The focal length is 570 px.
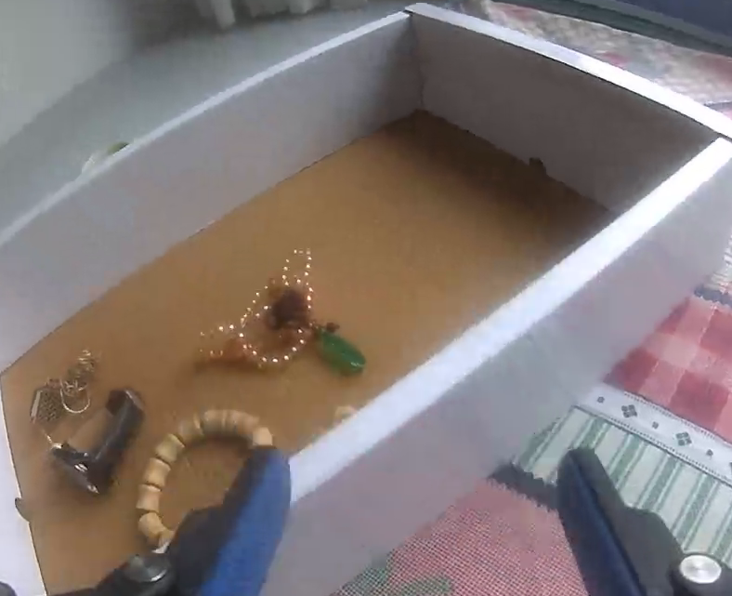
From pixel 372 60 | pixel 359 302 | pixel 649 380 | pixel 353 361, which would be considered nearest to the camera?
pixel 649 380

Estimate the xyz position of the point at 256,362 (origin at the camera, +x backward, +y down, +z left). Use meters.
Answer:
(-0.343, 0.039, 0.067)

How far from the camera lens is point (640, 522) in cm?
8.4

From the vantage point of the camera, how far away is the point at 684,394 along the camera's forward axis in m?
0.268

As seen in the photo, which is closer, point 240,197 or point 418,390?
point 418,390

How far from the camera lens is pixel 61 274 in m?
0.398

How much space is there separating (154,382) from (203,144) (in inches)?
7.08

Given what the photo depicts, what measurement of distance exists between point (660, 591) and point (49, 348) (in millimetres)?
451

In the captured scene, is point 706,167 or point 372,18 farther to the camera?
point 372,18

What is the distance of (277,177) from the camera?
0.468 m

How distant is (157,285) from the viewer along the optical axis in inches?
16.59

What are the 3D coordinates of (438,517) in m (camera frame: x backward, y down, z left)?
(-0.261, 0.106, -0.034)

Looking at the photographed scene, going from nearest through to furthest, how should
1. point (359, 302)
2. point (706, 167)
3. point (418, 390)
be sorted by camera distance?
point (418, 390) → point (706, 167) → point (359, 302)

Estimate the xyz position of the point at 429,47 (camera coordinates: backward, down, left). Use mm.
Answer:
(-447, -211, -50)

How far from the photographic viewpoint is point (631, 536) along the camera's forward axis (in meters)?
0.081

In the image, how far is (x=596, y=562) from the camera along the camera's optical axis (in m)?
0.086

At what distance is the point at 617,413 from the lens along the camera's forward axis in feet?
0.897

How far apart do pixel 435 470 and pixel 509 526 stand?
0.188ft

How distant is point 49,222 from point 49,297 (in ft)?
0.213

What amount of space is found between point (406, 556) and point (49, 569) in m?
0.218

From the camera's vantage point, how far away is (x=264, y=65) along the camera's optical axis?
691mm

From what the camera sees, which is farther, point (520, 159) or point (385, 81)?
point (385, 81)

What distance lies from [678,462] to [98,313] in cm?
41.1
